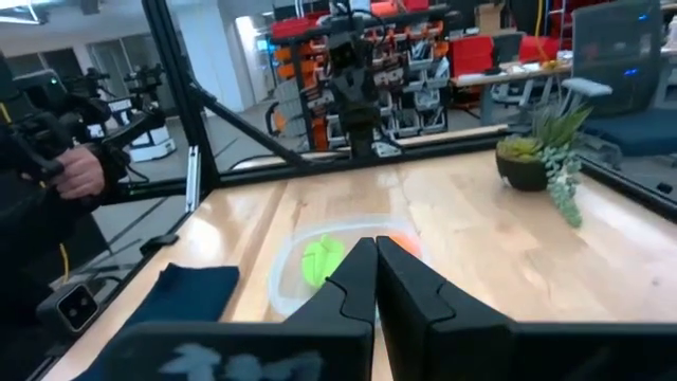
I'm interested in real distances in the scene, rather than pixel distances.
From pixel (x=552, y=150) to pixel (x=477, y=66) it is 2.02 metres.
From pixel (x=292, y=129) to pixel (x=172, y=243) it is 2.31 metres.
From pixel (x=603, y=133) to pixel (x=615, y=57) it is 0.54 metres.
From where the picture was taken, pixel (x=603, y=133) is about 1.69 metres away.
Comparing how far pixel (x=172, y=243) and pixel (x=292, y=129) are from the camera, the farther is pixel (x=292, y=129).
The estimated depth of pixel (x=615, y=57) from the camera is 1.88 metres.
The z-distance from the camera to pixel (x=554, y=64) is 2.10 metres.
